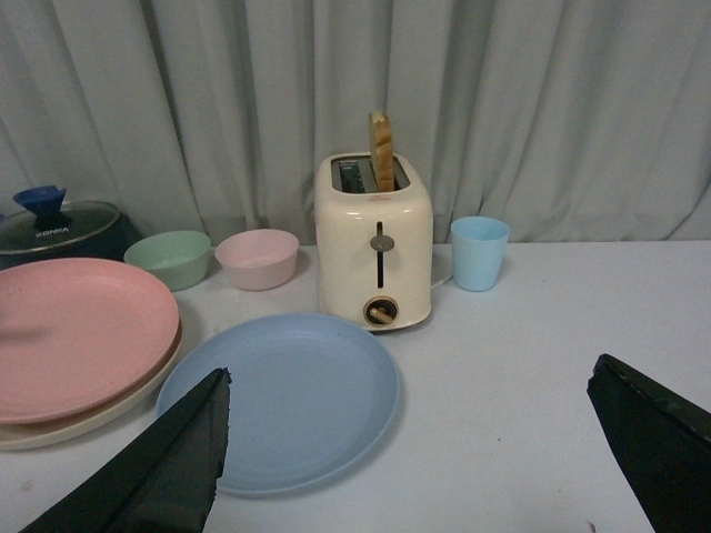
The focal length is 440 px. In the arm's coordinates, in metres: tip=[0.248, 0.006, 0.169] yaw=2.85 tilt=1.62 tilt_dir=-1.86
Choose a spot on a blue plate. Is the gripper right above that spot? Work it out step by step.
Blue plate: at (314, 389)
Spot straight below the gripper: below the image
Gap right in the image ≈ -0.057 m
Gap up in the image ≈ 0.260 m
Image right, in the arm's axes = (cos(yaw), sin(yaw)) = (cos(2.85), sin(2.85)) = (-0.958, 0.287)
Image up, in the arm's axes = (-sin(yaw), cos(yaw)) = (-0.287, -0.958)
Move = gap right × image right + gap up × image up = -0.057 × (-0.958, 0.287) + 0.260 × (-0.287, -0.958) = (-0.020, -0.265) m
Goal = tip + move = (0.248, 0.006) + (-0.020, -0.265) = (0.228, -0.259) m
Distance to move = √((-0.020)² + (-0.265)²) = 0.266 m
Lined up (within 0.02 m)? 0.266 ≥ 0.02, so no
